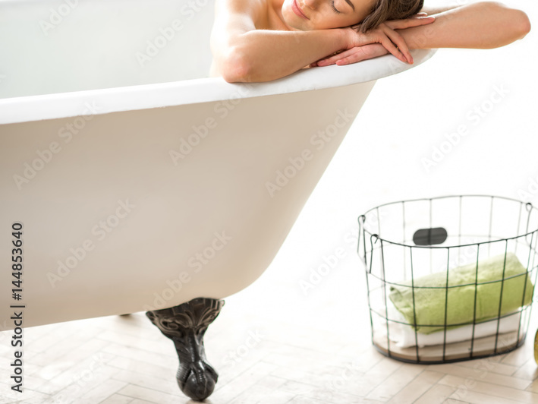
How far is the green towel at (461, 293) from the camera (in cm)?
384.5
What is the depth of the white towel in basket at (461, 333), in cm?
384.3
